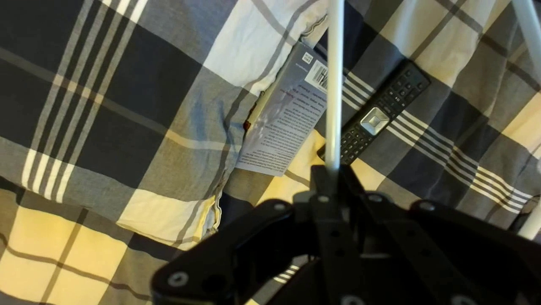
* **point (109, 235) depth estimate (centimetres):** 48
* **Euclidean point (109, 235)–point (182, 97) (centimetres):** 31
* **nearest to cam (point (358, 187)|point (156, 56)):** point (358, 187)
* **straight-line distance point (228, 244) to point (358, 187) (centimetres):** 7
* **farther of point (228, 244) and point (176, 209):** point (176, 209)
